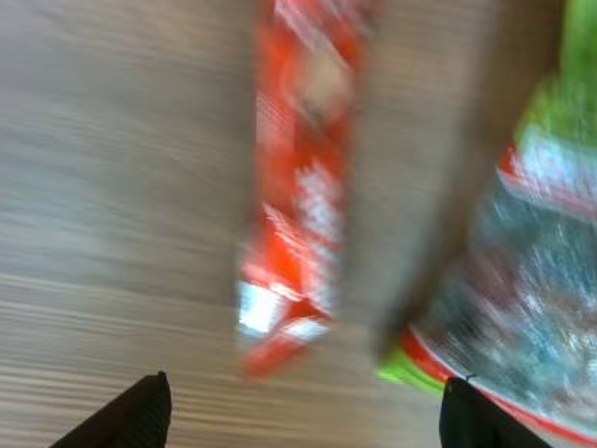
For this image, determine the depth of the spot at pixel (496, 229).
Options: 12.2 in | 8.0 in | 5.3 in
5.3 in

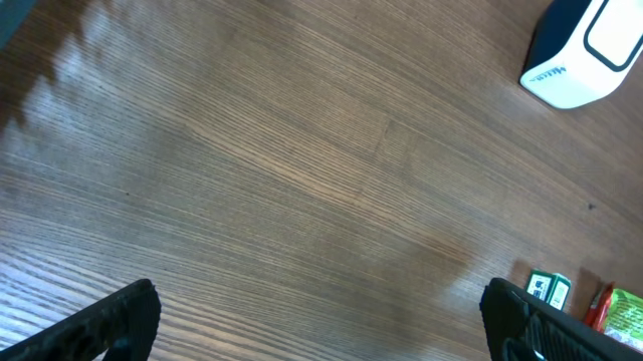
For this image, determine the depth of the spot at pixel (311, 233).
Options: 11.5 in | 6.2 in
11.5 in

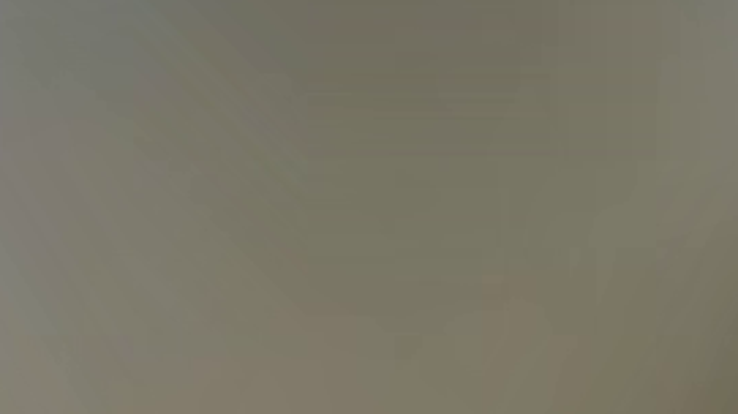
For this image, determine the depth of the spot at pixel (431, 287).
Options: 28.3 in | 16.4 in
28.3 in

